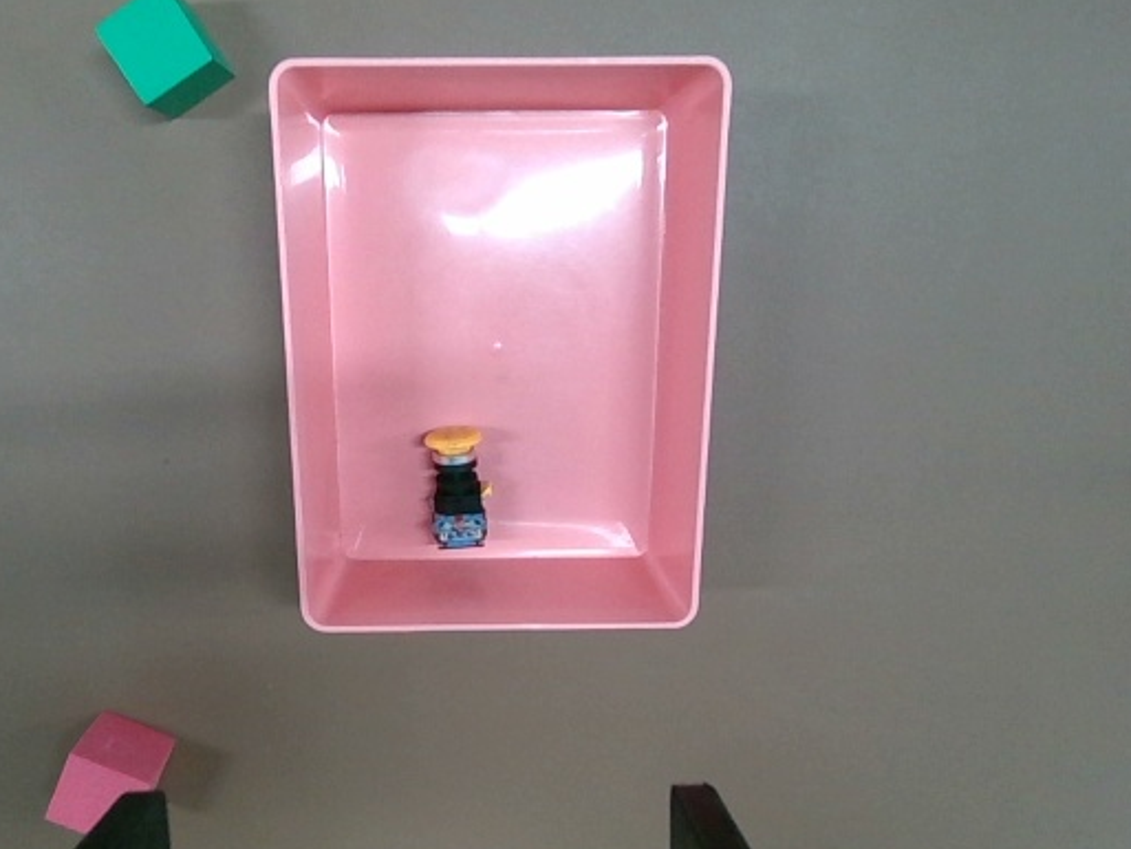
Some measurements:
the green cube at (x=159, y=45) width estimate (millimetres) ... 52
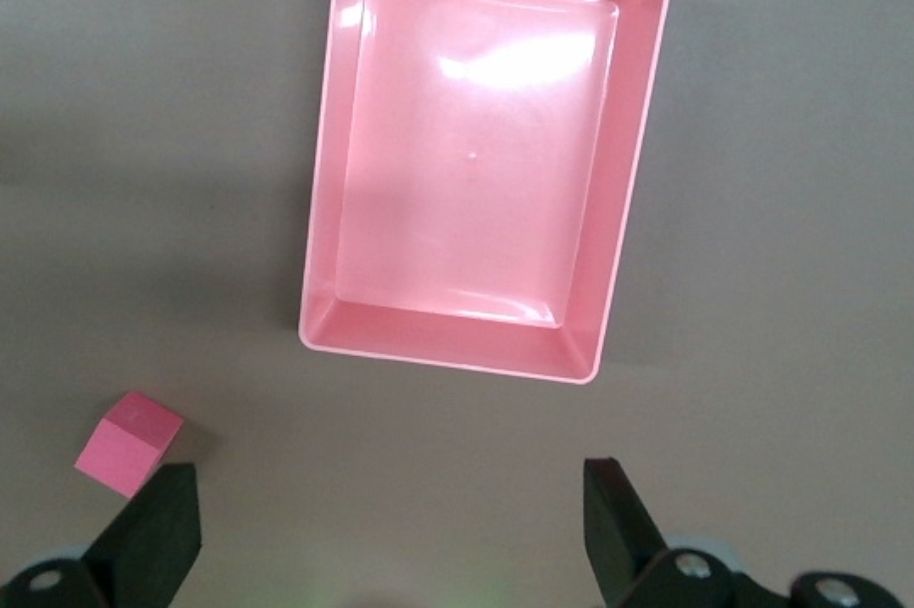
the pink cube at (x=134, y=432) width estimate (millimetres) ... 63
